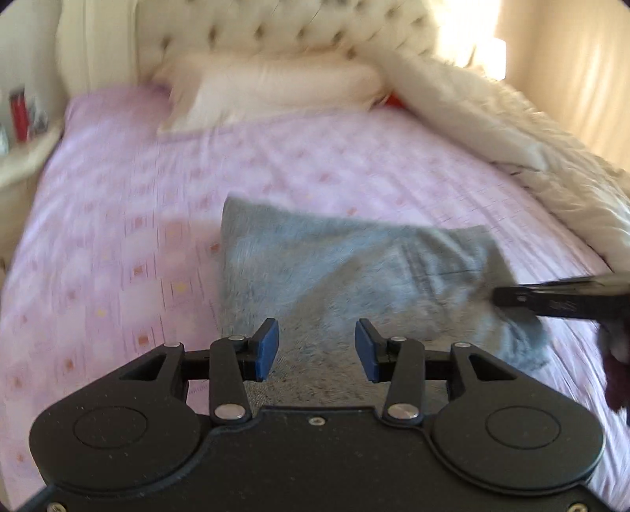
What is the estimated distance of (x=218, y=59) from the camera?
587 millimetres

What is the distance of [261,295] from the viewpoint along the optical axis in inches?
9.21

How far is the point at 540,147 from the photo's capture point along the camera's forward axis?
532 millimetres

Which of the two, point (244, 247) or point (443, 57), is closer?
point (244, 247)

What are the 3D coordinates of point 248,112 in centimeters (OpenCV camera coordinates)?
(-15.4, -31.6, 58.1)

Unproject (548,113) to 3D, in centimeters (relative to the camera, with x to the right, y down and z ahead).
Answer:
(156.6, -96.9, 135.2)

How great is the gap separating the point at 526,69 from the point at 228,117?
6.900 ft

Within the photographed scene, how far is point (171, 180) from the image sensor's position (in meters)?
0.388

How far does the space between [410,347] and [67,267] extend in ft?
1.203

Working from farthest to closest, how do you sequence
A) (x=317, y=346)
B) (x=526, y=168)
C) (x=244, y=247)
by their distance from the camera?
(x=526, y=168), (x=244, y=247), (x=317, y=346)

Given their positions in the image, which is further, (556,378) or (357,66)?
(357,66)

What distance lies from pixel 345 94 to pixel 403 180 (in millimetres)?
397

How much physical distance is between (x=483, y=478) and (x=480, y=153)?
72.7 centimetres

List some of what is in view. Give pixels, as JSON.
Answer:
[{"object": "pants", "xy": [354, 267]}]

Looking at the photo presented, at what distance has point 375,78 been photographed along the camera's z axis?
72.5 cm

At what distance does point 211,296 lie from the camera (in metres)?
0.254

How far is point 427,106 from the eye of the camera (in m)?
0.668

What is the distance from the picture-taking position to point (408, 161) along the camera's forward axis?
1.699 feet
